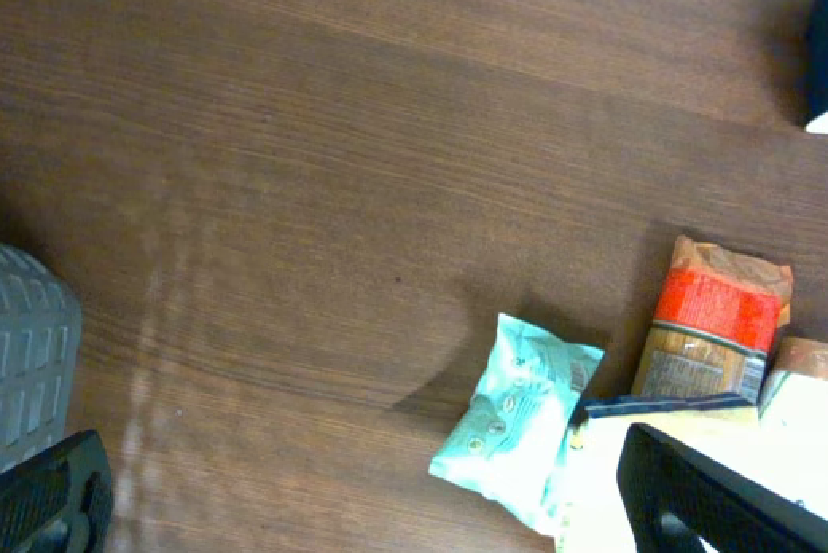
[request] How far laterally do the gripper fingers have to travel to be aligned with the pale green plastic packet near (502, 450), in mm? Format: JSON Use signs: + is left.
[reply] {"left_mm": -86}
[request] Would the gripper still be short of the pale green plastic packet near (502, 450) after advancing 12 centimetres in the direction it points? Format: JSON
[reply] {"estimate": true}
